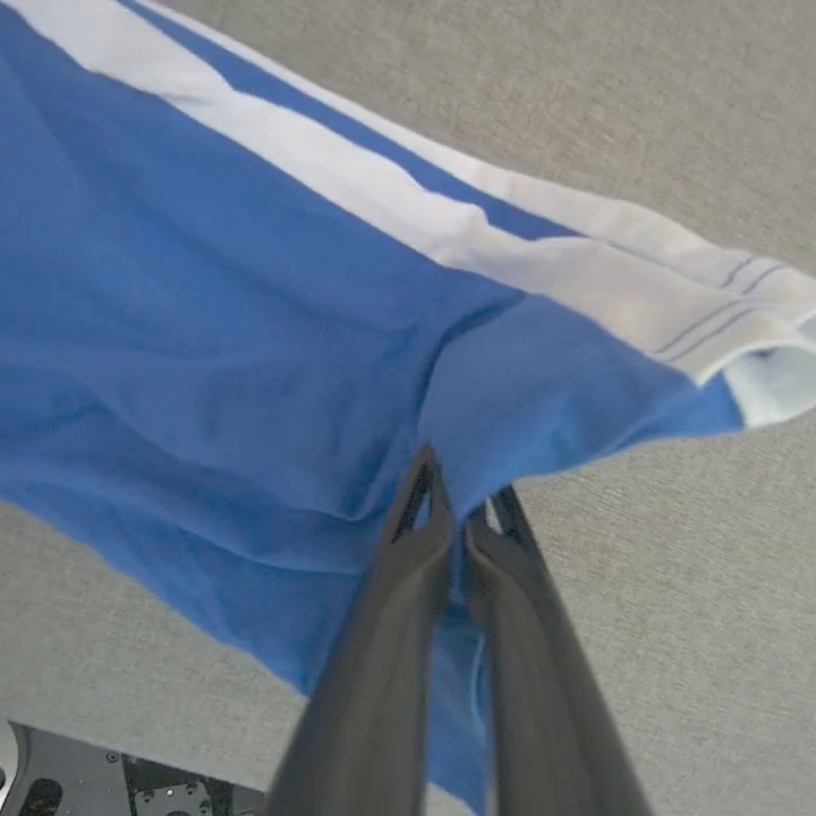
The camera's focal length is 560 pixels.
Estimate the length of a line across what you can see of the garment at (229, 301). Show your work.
True size ≈ 15.0 cm
Endpoints: (119, 568), (317, 88)
Size in the image = sqrt((317 - 119)^2 + (568 - 88)^2) = 519 px
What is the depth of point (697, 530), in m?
0.207
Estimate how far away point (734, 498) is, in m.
0.210
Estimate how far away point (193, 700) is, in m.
0.180
